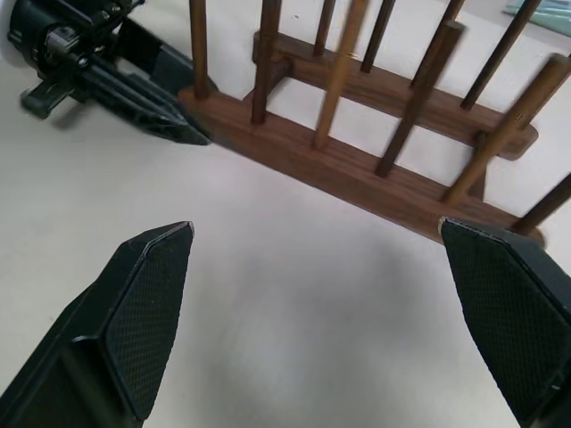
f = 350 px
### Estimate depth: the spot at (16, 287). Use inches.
5.5 in, roughly.

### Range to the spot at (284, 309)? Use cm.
About 14.7 cm.

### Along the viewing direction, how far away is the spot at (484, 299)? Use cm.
It's 8.1 cm away.

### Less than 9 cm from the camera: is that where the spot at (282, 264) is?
no

